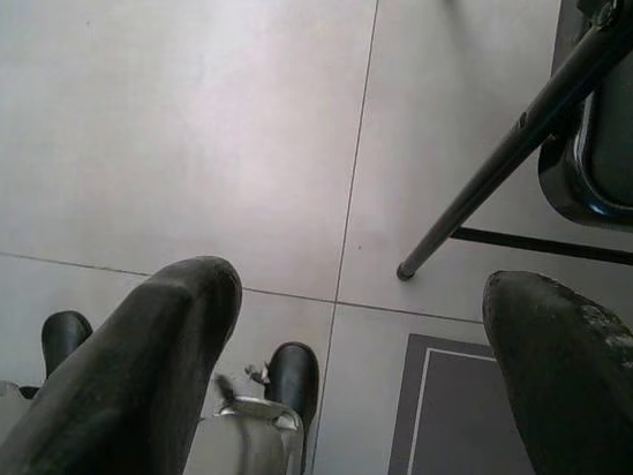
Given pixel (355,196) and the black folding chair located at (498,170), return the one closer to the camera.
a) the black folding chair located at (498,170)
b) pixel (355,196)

a

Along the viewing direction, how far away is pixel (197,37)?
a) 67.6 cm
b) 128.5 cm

a

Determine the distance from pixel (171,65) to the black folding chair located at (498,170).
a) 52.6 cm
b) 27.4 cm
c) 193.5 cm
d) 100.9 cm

a

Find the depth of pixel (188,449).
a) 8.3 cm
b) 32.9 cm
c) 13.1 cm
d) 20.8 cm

a

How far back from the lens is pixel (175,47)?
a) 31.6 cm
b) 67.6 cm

b

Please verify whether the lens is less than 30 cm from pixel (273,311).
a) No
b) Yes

a

